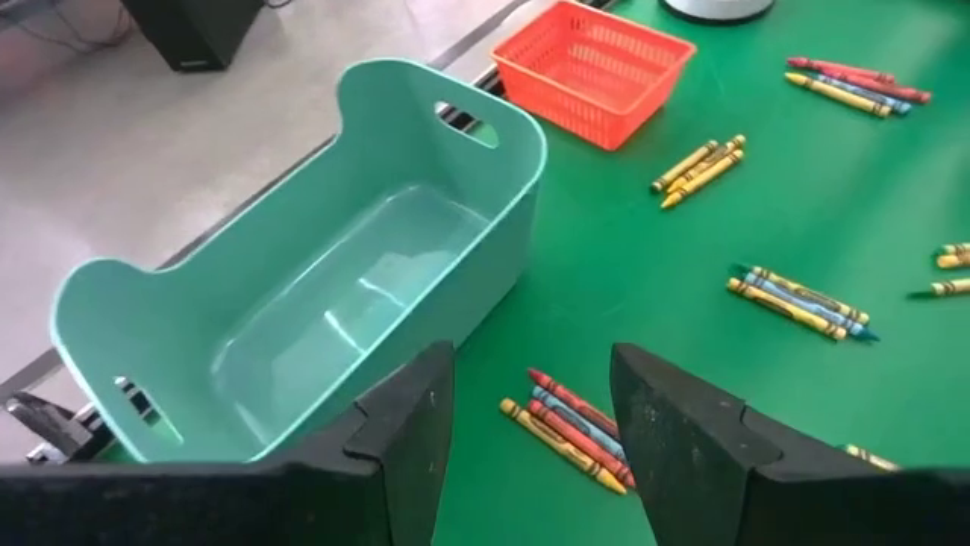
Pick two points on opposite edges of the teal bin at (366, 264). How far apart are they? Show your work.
Physical size ≈ 27.7 cm
Edge pixels: (108, 422), (528, 115)
Size in the image = √((528 − 108)² + (422 − 115)²) = 520 px
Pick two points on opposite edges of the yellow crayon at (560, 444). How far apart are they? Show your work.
Physical size ≈ 9.3 cm
Edge pixels: (501, 401), (625, 492)
Size in the image = √((625 − 501)² + (492 − 401)²) = 154 px
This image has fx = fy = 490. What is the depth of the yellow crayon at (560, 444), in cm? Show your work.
Distance = focal length × physical size / size in the image = 490 × 9.3 / 154 = 29.6 cm
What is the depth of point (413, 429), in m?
0.069
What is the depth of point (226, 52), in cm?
213.6
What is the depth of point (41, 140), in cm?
203.3
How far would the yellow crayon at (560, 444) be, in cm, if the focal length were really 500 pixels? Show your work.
Distance = focal length × physical size / size in the image = 500 × 9.3 / 154 = 30.2 cm
